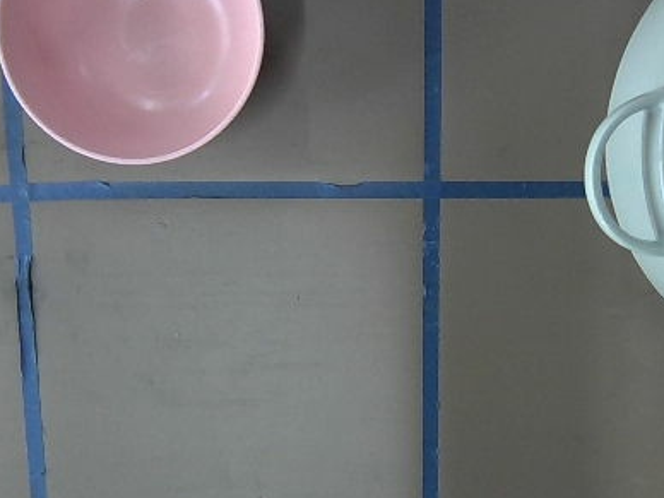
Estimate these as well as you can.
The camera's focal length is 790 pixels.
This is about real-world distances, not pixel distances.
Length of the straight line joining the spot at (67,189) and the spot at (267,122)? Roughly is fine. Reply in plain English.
The distance separating the spot at (67,189) and the spot at (267,122) is roughly 5 inches.
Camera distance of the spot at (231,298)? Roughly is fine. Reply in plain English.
The distance between the camera and the spot at (231,298) comes out to 19 inches.
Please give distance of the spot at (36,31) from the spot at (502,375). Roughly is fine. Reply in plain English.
The vector from the spot at (36,31) to the spot at (502,375) has a length of 13 inches.
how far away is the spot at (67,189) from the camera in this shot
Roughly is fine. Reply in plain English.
The spot at (67,189) has a depth from the camera of 19 inches.
